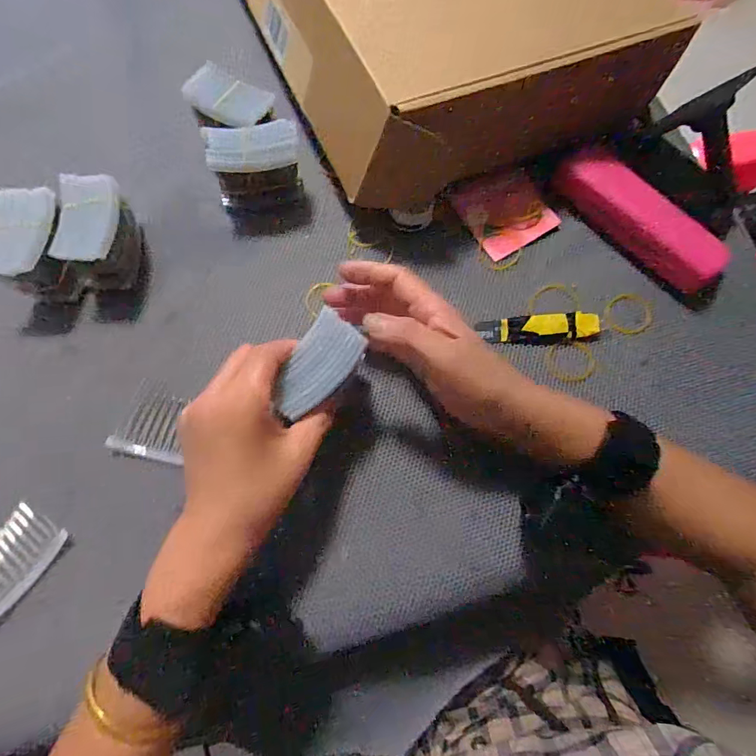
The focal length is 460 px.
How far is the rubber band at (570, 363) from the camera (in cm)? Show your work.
Edges: (544, 362), (597, 362)
Actual size parallel to the image plane ≈ 4.1 cm
Size in pixels = 597 - 544 = 53 px
Depth = focal length · actual size / size in pixels = 460 · 4.1 / 53 = 35.6 cm
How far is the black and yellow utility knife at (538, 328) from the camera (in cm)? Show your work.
Edges: (478, 334), (601, 324)
Actual size parallel to the image plane ≈ 9.8 cm
Size in pixels = √((601 - 478)² + (334 - 324)²) = 123 px
Depth = focal length · actual size / size in pixels = 460 · 9.8 / 123 = 36.7 cm
